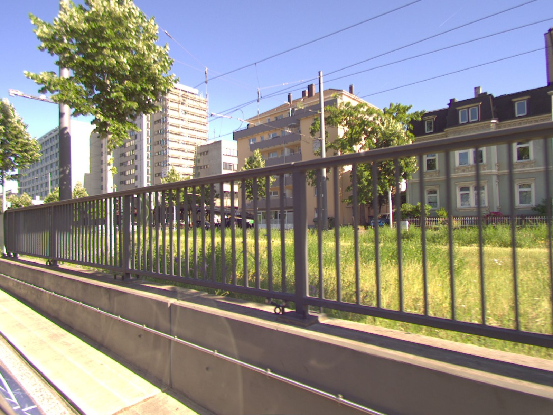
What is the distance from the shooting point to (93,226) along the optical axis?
439 centimetres

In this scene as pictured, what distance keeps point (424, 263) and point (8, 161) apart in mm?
16043

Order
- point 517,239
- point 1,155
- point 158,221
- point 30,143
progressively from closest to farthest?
point 158,221 < point 517,239 < point 1,155 < point 30,143

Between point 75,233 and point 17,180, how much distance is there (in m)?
13.2

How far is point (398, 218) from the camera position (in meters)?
33.5

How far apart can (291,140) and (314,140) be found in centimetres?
357

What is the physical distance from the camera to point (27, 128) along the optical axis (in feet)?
49.7

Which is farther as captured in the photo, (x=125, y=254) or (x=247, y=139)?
(x=247, y=139)

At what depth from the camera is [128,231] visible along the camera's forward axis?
3781 mm

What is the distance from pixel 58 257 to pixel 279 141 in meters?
41.5

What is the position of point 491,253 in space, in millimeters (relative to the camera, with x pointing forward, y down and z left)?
(8608, 1119, -5350)

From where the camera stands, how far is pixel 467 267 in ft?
17.0

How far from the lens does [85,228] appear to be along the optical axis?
4550 mm

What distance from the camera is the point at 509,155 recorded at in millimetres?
30772

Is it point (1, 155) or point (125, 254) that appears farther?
point (1, 155)

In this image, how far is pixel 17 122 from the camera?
14254mm

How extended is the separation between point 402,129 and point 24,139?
55.5 feet

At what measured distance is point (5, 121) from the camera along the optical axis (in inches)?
540

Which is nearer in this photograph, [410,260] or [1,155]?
[410,260]

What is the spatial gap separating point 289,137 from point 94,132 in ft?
128

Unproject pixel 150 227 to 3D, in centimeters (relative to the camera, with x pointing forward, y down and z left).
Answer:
(344, 19, 126)

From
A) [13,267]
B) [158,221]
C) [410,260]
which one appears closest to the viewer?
[158,221]

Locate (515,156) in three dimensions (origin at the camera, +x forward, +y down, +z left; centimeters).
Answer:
(3053, -437, -2112)
